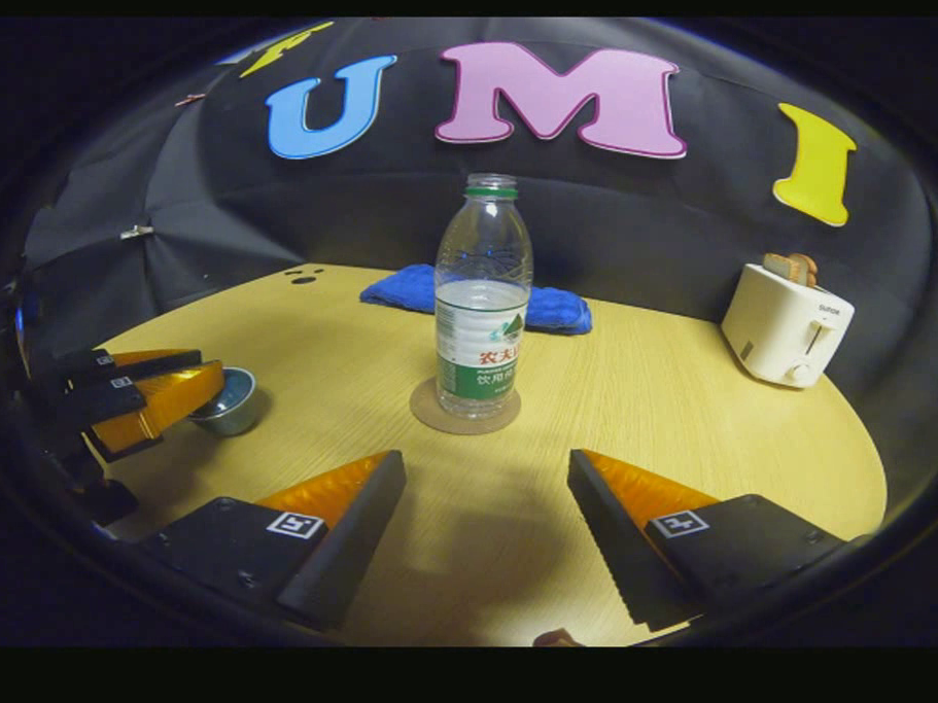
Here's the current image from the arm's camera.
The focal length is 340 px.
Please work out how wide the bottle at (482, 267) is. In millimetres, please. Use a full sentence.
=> The bottle at (482, 267) has a width of 58 millimetres.
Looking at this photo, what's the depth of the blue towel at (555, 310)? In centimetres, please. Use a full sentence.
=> The depth of the blue towel at (555, 310) is 40.6 centimetres.
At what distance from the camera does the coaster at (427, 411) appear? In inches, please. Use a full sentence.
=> From where the picture was taken, the coaster at (427, 411) is about 10.7 inches away.
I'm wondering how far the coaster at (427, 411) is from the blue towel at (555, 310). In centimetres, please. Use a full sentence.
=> A string stretched from the blue towel at (555, 310) to the coaster at (427, 411) would measure 22.6 centimetres.
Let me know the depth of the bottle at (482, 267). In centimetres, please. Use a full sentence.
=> The z-distance from the camera to the bottle at (482, 267) is 18.9 centimetres.
